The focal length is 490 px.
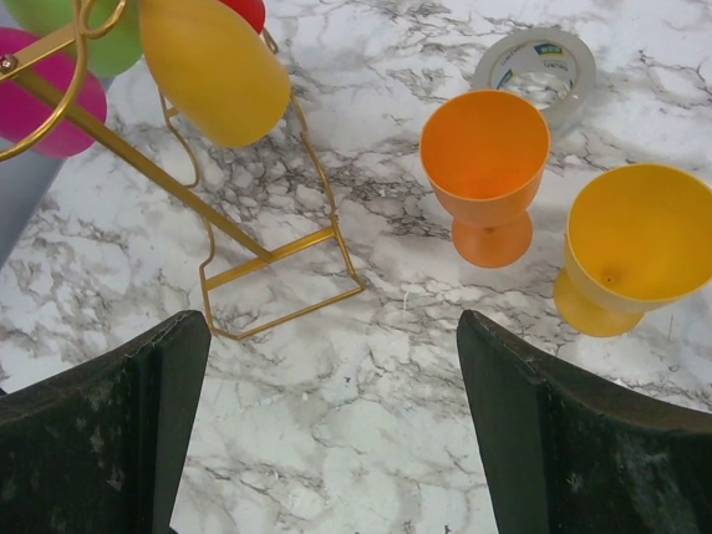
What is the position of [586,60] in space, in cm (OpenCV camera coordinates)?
(21.2, -19.0, 44.5)

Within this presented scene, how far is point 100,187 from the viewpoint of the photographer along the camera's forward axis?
64.3 cm

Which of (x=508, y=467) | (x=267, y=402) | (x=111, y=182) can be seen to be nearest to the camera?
(x=508, y=467)

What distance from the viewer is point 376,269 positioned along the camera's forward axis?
49.6 cm

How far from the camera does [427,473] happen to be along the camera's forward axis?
1.409ft

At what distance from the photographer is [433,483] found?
426 mm

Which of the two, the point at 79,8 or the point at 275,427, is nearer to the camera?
the point at 79,8

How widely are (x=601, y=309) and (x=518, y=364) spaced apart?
370 millimetres

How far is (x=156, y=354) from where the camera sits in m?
0.110

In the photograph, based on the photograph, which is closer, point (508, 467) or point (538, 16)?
point (508, 467)

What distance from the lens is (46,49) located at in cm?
21.8

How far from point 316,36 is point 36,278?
481mm

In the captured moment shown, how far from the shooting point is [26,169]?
67.6cm

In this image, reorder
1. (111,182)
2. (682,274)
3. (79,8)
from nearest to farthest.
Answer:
(79,8) → (682,274) → (111,182)

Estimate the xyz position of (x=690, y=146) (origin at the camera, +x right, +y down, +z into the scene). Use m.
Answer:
(0.304, -0.110, 0.441)

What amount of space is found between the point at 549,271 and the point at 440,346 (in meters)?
0.121

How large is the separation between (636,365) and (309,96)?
444 millimetres

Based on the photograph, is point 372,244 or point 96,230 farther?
point 96,230

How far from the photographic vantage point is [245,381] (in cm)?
50.4

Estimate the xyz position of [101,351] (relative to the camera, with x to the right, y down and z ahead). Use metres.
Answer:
(-0.300, 0.100, 0.568)

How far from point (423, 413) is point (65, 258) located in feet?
1.635

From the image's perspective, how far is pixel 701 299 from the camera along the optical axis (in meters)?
0.405

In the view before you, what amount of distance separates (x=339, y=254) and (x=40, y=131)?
0.336 meters
